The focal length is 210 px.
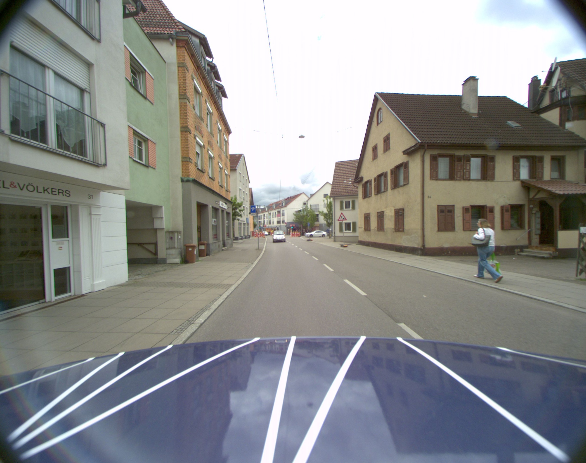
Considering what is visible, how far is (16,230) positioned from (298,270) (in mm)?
8624

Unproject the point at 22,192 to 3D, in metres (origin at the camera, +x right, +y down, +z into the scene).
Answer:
(-5.23, -0.79, 3.96)

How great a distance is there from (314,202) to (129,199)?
55270 mm

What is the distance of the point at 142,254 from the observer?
9.80 metres

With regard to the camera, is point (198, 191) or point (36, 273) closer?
point (36, 273)

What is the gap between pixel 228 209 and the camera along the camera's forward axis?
1837 centimetres

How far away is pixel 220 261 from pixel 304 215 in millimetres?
49433

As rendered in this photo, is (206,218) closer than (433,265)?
No

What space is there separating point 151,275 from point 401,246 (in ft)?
42.2

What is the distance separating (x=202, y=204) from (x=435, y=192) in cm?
1270

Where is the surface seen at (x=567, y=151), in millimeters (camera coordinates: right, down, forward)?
(15142, -4532, 11385)

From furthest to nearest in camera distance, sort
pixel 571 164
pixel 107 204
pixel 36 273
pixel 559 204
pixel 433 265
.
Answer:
pixel 571 164 > pixel 559 204 > pixel 433 265 > pixel 107 204 > pixel 36 273

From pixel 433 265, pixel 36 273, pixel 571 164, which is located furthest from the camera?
pixel 571 164

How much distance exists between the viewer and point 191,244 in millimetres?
10152

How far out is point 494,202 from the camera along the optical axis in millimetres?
11124

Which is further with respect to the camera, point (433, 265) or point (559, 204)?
point (559, 204)

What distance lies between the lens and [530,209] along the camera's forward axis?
11220 mm

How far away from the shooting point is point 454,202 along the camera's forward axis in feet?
35.8

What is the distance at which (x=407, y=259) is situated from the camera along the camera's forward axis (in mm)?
10696

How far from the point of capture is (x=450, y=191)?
1092 centimetres

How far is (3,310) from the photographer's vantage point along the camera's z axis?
4.46 m

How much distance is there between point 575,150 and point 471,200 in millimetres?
6454

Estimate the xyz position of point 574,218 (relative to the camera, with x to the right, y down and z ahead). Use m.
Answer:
(15.93, -0.88, 11.69)
